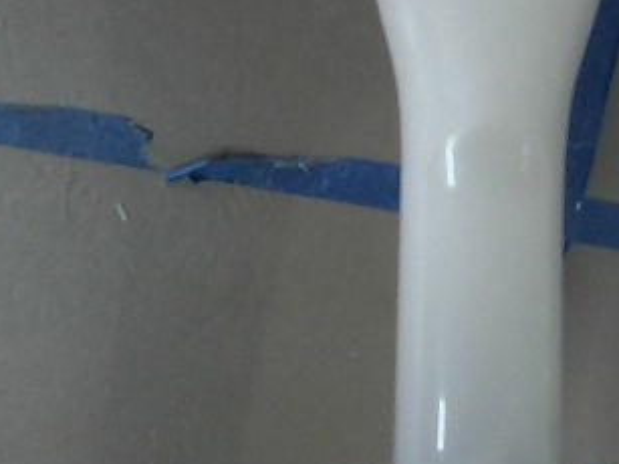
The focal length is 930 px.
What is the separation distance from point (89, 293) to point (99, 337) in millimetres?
10

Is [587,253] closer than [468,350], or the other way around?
[468,350]

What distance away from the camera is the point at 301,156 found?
0.613 feet

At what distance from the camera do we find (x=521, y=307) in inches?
4.80

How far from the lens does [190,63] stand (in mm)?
182

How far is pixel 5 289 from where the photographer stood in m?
0.20

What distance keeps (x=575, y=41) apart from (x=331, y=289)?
89 millimetres

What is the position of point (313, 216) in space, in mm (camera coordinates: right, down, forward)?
(1, -3, 191)

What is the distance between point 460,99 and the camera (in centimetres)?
11.9

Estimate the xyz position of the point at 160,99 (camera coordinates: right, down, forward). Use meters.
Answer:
(-0.029, -0.026, 0.185)

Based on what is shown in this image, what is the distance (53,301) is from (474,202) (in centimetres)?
11.0

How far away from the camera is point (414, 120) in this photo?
12.4 centimetres

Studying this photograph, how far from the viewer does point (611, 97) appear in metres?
0.18

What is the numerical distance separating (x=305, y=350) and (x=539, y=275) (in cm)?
8.6

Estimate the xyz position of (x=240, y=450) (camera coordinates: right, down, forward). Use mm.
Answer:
(-15, 48, 209)

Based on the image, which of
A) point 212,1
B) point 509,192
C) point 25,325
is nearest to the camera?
point 509,192

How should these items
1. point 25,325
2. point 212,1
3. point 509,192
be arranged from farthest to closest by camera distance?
point 25,325 → point 212,1 → point 509,192

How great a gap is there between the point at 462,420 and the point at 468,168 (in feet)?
0.11

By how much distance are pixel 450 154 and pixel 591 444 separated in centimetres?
10.9

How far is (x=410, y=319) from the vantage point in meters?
0.13

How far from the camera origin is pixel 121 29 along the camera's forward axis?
0.18 meters

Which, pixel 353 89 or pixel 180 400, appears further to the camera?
pixel 180 400
